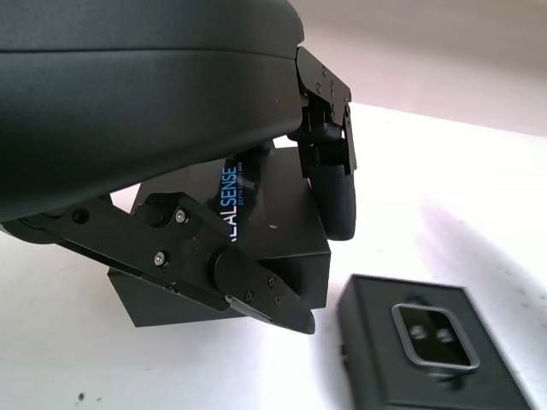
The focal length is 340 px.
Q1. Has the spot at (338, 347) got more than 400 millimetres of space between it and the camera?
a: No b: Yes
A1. a

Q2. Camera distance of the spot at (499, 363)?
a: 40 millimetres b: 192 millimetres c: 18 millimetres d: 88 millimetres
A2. b

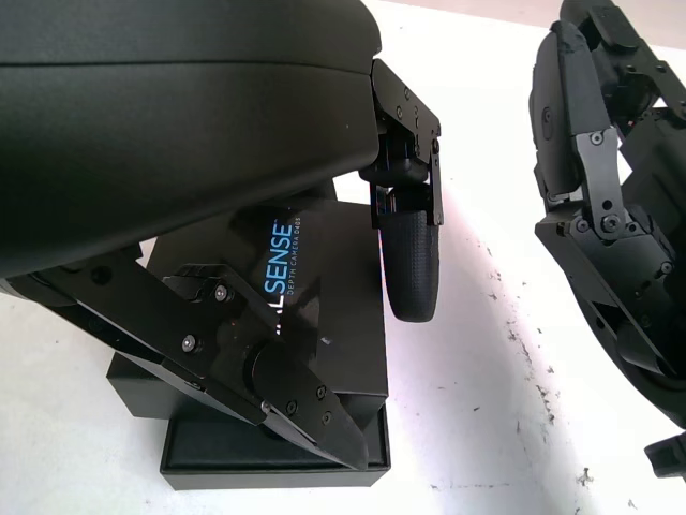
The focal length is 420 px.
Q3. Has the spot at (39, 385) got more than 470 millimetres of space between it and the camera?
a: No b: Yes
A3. a

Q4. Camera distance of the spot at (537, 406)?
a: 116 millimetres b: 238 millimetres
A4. b

